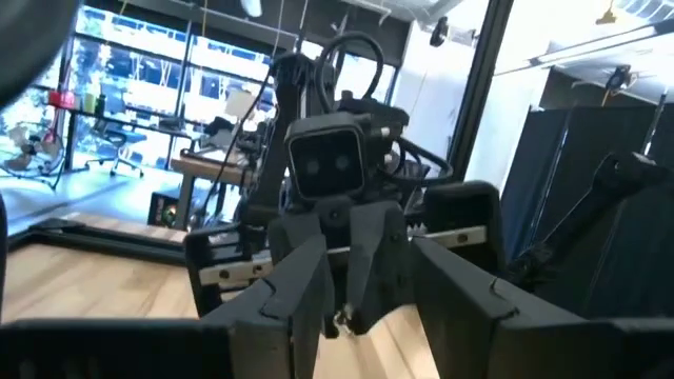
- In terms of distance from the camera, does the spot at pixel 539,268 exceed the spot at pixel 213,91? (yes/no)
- No.
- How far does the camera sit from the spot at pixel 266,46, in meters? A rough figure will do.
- About 4.2 metres.
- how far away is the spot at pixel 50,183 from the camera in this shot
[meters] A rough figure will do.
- About 3.3 metres.
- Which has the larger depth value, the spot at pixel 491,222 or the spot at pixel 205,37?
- The spot at pixel 205,37.
